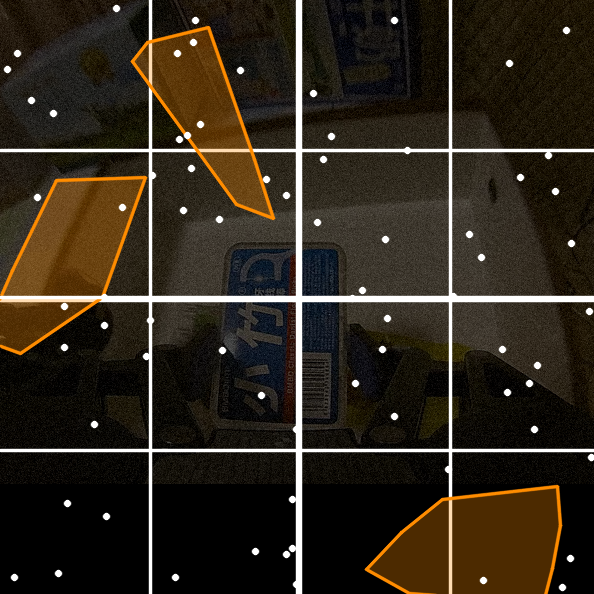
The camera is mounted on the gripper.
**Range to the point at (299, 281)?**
13.2 centimetres from the camera.

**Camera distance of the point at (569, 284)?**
It's 52.2 centimetres away.

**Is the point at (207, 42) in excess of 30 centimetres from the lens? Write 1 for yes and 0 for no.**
1

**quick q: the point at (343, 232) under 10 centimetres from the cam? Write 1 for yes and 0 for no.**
0

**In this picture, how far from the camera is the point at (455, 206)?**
32.0 centimetres, roughly.

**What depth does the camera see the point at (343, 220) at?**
Roughly 34.1 centimetres.

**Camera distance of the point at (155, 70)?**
Estimated at 38.2 centimetres.

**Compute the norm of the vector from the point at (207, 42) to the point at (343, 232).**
Roughly 30.4 centimetres in a straight line.

